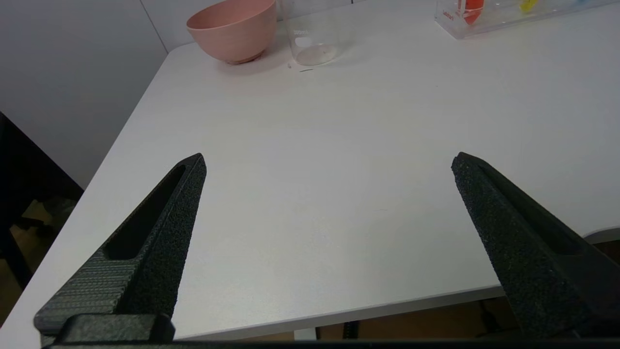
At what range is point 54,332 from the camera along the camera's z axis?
0.060 meters

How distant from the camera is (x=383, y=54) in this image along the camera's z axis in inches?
17.16

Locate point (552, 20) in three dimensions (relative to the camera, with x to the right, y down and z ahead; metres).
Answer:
(0.322, -0.199, 0.406)

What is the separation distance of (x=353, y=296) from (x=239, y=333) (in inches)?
3.38

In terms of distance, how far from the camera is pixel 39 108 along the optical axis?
0.730 metres

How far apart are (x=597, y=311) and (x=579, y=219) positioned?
21.1 cm

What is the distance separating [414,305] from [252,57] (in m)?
0.439

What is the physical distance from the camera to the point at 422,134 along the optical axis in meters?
0.312

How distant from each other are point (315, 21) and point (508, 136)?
34.9 cm

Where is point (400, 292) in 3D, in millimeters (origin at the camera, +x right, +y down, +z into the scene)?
(64, 81, 212)

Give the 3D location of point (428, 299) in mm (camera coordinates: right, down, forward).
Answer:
(81, 84, 206)

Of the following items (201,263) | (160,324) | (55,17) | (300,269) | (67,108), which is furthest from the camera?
(67,108)

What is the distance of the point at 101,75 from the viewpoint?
0.689 meters

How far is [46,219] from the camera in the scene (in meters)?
1.324

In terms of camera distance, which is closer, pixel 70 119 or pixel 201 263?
pixel 201 263

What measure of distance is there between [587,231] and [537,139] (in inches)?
3.79

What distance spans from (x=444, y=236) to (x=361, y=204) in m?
0.070

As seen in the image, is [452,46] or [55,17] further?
[55,17]

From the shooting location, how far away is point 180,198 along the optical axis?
94mm

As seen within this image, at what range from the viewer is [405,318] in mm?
222

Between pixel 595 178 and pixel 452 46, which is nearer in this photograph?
pixel 595 178

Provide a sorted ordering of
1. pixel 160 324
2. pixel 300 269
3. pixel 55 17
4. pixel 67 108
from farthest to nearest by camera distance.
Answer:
pixel 67 108, pixel 55 17, pixel 300 269, pixel 160 324

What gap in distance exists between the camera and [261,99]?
0.421 meters
